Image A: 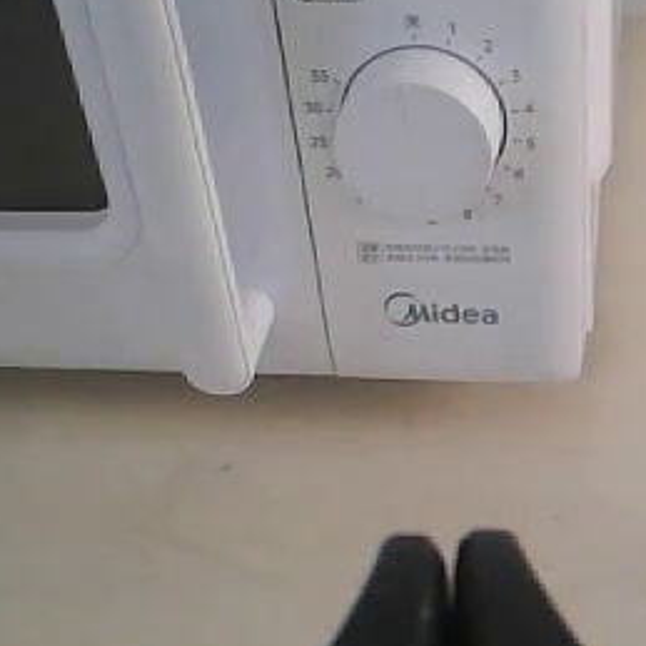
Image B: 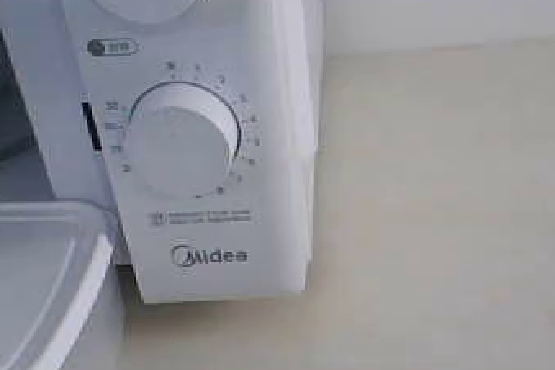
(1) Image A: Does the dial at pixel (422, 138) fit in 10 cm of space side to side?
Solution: yes
